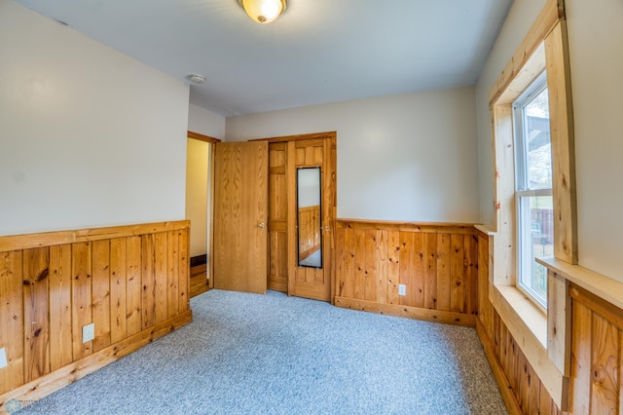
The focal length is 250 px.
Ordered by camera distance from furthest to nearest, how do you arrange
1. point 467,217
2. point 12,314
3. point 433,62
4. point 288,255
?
1. point 288,255
2. point 467,217
3. point 433,62
4. point 12,314

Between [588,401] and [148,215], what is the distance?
295 cm

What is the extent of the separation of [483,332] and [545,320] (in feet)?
3.50

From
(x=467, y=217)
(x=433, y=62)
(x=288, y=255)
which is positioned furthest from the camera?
(x=288, y=255)

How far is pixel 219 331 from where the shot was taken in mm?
2455

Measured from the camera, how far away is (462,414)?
1.49 metres

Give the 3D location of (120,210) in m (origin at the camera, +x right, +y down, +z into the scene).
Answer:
(-1.62, 0.03, 2.11)

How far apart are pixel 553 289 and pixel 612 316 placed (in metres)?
0.32

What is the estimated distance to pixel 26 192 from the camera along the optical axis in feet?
5.31

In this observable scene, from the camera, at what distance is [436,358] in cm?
204

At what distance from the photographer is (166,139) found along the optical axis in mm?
2504

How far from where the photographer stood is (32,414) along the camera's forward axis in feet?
4.88

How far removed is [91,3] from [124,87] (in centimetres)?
66

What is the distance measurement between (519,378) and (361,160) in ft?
7.59

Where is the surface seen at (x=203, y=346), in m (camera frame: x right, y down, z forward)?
(-0.96, 1.23, 2.21)

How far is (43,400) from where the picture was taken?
62.9 inches

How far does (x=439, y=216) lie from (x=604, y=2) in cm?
213

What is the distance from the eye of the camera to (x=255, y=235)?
3.47 metres

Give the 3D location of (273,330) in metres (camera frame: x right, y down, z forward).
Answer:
(-0.38, 1.22, 2.46)

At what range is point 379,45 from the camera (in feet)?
6.56

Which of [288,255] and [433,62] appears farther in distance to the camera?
[288,255]

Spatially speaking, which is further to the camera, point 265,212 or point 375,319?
point 265,212

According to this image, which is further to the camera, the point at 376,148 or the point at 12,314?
the point at 376,148
